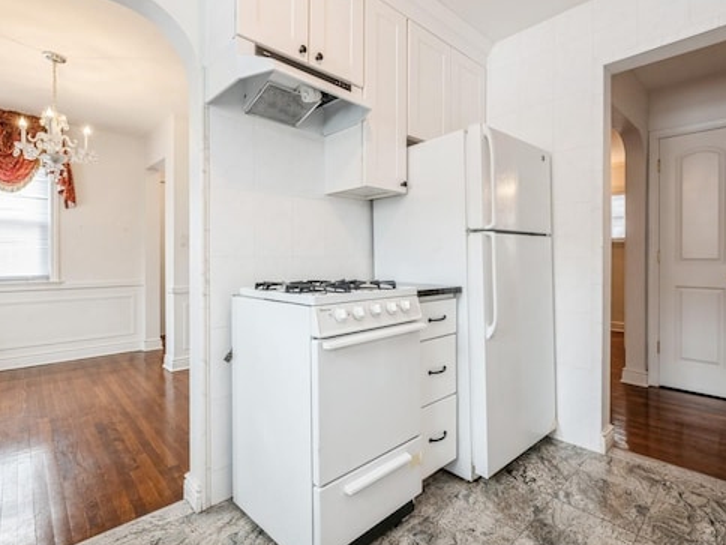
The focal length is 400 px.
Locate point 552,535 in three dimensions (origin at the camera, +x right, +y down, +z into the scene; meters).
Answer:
(0.77, 1.05, 1.64)

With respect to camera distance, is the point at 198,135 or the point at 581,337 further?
the point at 581,337

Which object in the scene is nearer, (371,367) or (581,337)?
(371,367)

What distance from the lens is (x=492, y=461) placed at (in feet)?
6.53

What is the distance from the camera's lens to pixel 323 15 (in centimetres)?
182

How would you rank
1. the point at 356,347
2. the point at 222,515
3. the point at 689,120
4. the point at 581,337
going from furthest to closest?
1. the point at 689,120
2. the point at 581,337
3. the point at 222,515
4. the point at 356,347

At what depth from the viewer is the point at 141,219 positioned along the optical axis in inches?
199

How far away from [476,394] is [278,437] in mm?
973

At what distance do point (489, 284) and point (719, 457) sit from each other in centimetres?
172

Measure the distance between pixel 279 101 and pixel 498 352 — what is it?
1615mm

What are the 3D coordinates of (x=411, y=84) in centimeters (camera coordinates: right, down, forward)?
(29, -111, 231)

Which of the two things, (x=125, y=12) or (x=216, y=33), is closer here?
(x=216, y=33)

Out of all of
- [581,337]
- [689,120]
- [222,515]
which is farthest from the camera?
[689,120]

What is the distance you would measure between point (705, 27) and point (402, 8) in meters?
1.55

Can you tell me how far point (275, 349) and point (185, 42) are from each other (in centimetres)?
142

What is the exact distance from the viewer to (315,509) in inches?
55.6

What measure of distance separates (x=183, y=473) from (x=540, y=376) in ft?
6.76

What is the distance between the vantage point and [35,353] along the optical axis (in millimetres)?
4414

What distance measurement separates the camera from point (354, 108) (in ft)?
6.66

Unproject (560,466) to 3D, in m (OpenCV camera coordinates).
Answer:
(1.07, 1.04, 2.19)

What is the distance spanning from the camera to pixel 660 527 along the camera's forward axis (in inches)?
65.9

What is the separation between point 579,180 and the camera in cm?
235

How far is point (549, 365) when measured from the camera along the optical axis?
245cm
